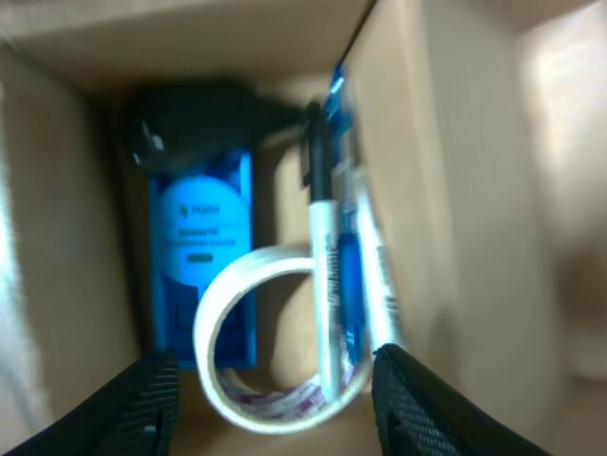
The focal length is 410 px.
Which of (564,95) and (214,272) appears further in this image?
(564,95)

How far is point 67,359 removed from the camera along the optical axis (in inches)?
6.06

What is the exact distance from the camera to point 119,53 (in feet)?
0.51

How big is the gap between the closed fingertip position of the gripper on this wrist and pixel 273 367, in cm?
14.7

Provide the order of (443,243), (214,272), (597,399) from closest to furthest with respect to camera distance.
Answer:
(443,243)
(214,272)
(597,399)

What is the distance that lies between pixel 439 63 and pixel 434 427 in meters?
0.13

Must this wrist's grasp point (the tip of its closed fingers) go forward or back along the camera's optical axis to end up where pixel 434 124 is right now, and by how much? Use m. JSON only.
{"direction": "forward", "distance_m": 0.050}

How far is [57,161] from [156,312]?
8.8 centimetres

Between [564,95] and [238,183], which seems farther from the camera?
[564,95]

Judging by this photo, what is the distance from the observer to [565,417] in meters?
0.25

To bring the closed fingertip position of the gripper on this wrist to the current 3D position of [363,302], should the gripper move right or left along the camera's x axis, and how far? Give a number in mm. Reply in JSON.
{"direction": "right", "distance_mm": 35}

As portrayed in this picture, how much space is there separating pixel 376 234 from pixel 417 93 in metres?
0.07

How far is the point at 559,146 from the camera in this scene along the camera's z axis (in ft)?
0.77

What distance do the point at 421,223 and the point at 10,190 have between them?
15.0 centimetres

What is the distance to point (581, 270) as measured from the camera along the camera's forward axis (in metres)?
0.25

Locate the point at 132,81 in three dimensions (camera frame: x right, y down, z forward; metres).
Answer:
(-0.079, -0.068, 0.183)

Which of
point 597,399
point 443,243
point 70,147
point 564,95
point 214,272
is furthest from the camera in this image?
point 597,399

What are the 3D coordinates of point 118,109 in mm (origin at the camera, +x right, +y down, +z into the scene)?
(-99, -63, 210)

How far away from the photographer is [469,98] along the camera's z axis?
0.563ft

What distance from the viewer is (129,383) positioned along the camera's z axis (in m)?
0.07

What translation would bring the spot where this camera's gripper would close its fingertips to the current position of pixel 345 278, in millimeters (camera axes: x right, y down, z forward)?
(27, -12, 96)

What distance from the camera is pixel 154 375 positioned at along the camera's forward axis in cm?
7.8

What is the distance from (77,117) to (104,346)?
108 millimetres

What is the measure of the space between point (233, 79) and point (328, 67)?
5.0 centimetres

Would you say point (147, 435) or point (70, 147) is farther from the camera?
point (70, 147)

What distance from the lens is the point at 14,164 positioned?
5.50 inches

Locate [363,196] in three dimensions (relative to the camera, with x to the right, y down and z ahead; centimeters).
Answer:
(2.8, -1.5, 19.8)
